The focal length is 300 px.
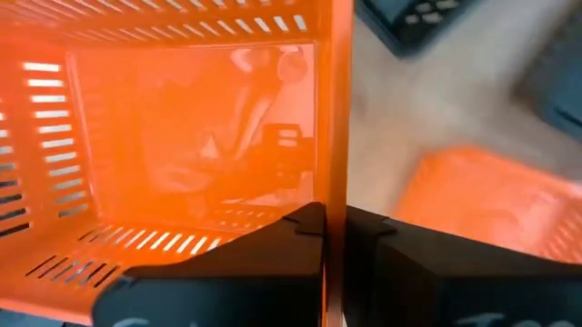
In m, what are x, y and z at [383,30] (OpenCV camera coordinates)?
(0.046, -0.070, 0.151)

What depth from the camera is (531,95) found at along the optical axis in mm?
159

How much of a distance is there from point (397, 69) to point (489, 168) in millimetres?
83

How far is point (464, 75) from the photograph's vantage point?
0.526 feet

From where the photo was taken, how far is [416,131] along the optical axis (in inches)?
6.84

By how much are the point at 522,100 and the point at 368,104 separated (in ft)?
0.273

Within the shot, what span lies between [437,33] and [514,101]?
0.196ft

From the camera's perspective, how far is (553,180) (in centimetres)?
17.3

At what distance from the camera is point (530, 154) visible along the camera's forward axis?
0.170 m

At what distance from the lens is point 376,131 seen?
0.176m

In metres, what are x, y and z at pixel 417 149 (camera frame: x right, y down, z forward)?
(0.075, -0.010, 0.177)

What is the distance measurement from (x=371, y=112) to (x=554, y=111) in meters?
0.098

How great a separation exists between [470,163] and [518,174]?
29 mm

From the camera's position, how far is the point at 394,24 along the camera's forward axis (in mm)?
150

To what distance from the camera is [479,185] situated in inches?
7.13

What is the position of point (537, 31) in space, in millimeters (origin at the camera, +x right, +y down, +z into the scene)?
(125, -69, 149)

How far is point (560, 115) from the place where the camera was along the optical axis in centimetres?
16.0
